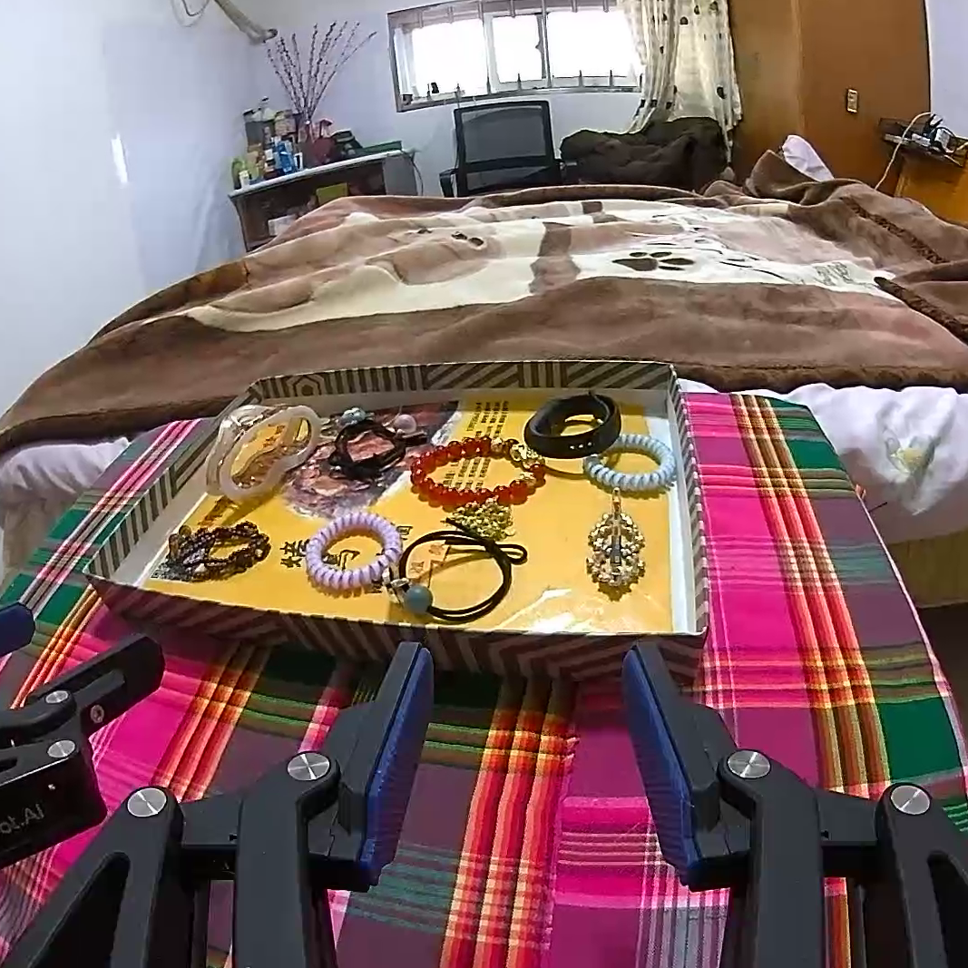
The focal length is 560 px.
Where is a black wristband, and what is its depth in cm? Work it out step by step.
Location: (544, 437)
Edge pixels: (524, 437), (621, 418)
Apparent size = √((621 − 524)² + (437 − 418)²) = 99 px
Physical size ≈ 5.9 cm
Distance = focal length × physical size / apparent size = 560 × 5.9 / 99 = 33.4 cm
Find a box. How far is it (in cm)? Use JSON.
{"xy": [121, 568], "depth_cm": 27.6}
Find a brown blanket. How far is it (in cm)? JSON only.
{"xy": [832, 281], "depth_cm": 79.9}
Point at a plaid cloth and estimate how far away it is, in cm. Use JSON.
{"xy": [529, 941], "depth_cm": 14.2}
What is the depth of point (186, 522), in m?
0.33
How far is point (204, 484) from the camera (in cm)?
35.5
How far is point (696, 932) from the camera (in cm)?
13.8
